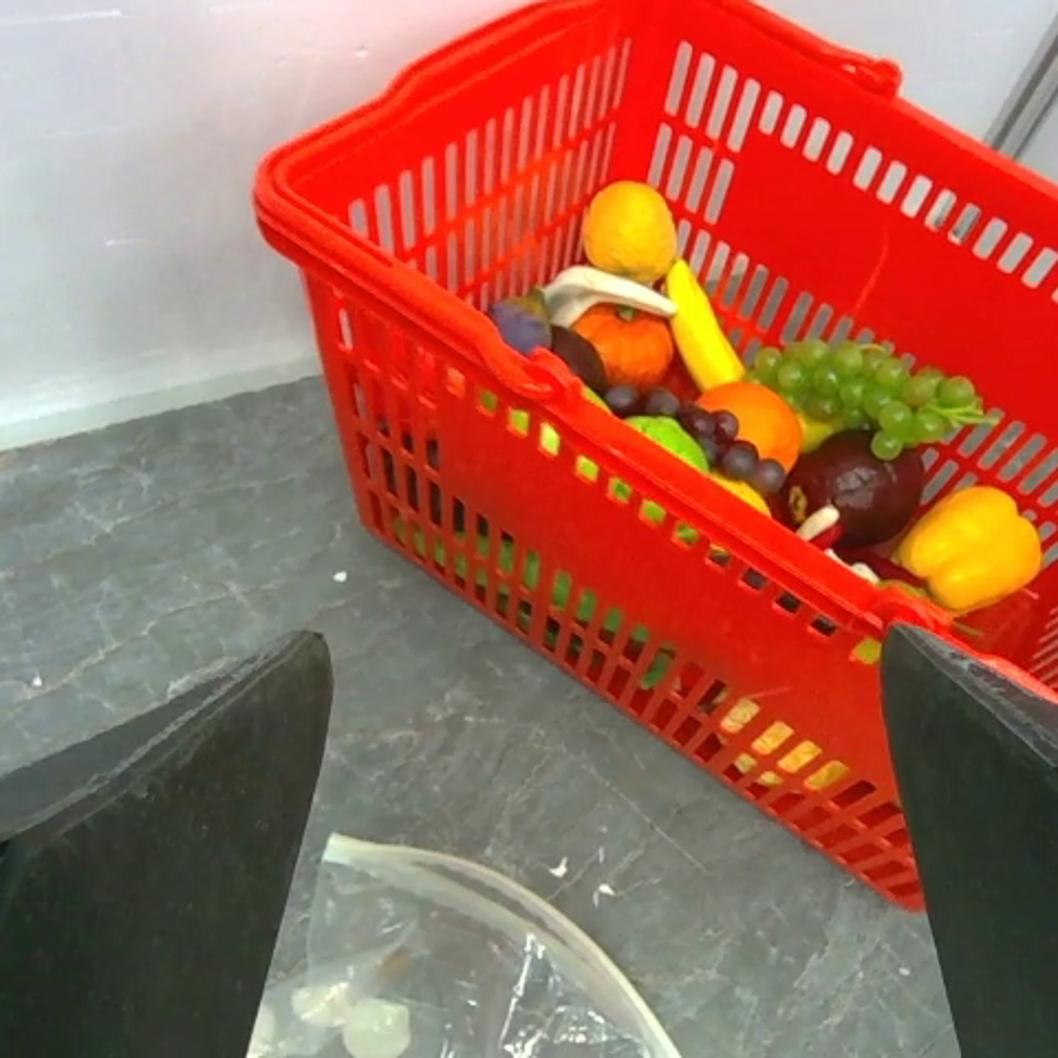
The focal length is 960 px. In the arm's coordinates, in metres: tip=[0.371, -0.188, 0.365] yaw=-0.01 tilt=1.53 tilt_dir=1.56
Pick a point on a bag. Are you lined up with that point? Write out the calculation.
Bag: at (437, 981)
Where the gripper would land if lowered vertically: (455, 1040)
Gap right in the image ~ -0.010 m
Gap up in the image ~ 0.024 m
Image right, in the arm's axes = (cos(yaw), sin(yaw)) = (cos(-0.01), sin(-0.01)) = (1.000, -0.010)
Image up, in the arm's axes = (-sin(yaw), cos(yaw)) = (0.010, 1.000)
Move = gap right * image right + gap up * image up = -0.010 * (1.000, -0.010) + 0.024 * (0.010, 1.000) = (-0.010, 0.024) m
Target = tip + move = (0.371, -0.188) + (-0.010, 0.024) = (0.361, -0.164) m
Length of the move = sqrt((-0.010)**2 + 0.024**2) = 0.026 m
Lined up (within 0.02 m)? 0.026 >= 0.02, so no
